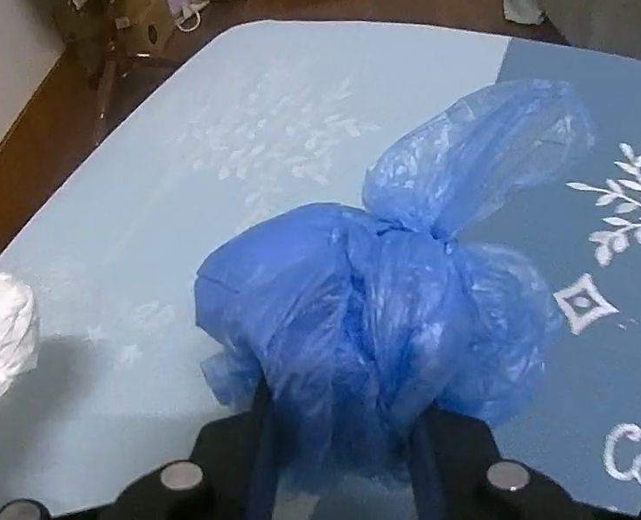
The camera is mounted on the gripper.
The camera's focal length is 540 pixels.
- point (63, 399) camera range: 24.7 cm
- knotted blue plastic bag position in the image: (377, 312)
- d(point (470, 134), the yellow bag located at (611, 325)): not in this picture
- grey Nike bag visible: NO
